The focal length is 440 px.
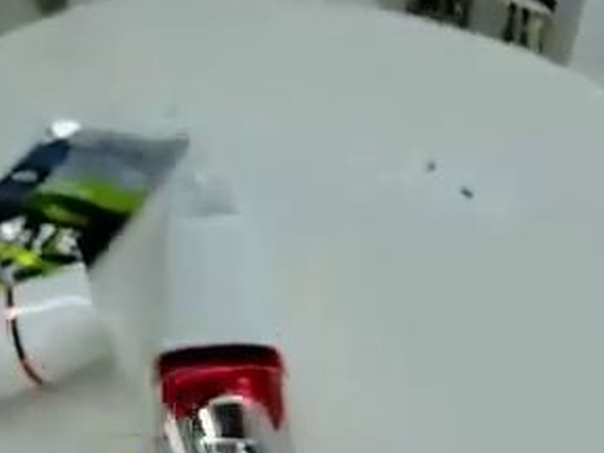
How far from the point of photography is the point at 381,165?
0.314 meters

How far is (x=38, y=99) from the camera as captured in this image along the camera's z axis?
37.3 cm

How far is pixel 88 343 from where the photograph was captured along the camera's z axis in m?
0.154

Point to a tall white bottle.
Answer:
(216,266)

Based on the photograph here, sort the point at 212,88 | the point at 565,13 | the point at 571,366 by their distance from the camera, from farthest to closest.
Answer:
1. the point at 565,13
2. the point at 212,88
3. the point at 571,366

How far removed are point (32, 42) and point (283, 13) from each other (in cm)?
40.0

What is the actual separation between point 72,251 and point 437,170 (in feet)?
0.831

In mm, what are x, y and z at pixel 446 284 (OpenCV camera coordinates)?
(78, 30, 228)

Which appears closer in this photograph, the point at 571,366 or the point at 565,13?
the point at 571,366

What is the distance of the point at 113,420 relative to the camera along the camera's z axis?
0.494 feet

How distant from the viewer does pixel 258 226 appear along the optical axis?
24.9 centimetres

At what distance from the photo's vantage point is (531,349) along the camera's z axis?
0.654 ft

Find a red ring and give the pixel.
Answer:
(15, 332)

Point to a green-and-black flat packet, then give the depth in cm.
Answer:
(55,201), 24.7 cm

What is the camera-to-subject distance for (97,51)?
48.9cm

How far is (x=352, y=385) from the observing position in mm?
176

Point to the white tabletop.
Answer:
[494,291]

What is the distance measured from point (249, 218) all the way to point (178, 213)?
41 mm

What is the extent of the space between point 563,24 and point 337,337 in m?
2.621

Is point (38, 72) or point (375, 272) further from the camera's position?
point (38, 72)

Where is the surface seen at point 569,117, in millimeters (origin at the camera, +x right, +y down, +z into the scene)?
(342, -143, 478)
